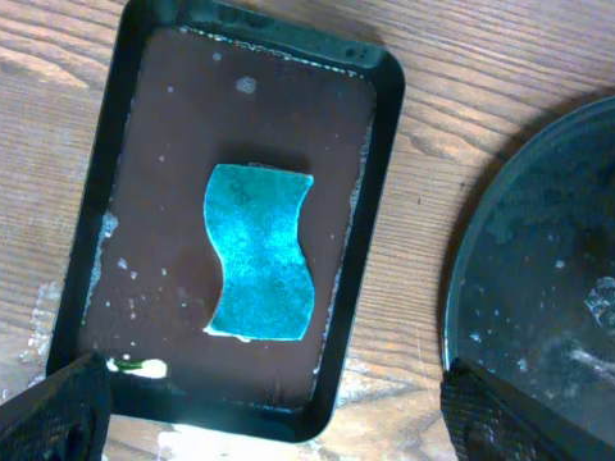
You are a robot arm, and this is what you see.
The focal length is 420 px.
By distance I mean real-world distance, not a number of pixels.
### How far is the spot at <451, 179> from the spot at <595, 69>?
Roughly 15.6 centimeters in a straight line.

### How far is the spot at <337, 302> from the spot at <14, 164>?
Roughly 25.0 centimeters in a straight line.

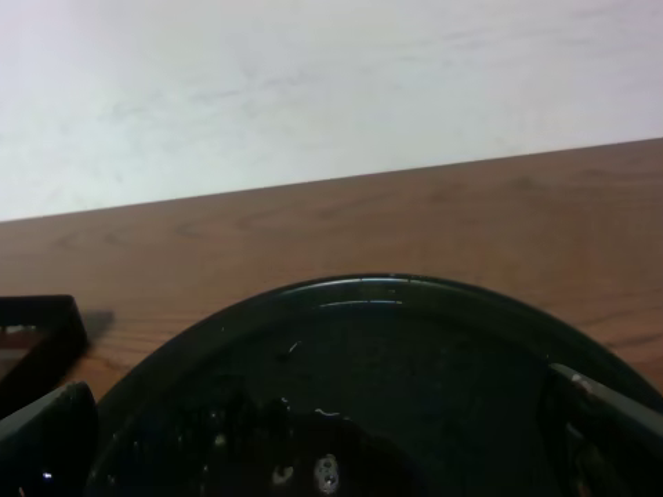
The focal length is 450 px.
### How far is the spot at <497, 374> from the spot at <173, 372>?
Roughly 22.8 centimeters in a straight line.

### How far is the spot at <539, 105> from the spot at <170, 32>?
Roughly 45.7 centimeters in a straight line.

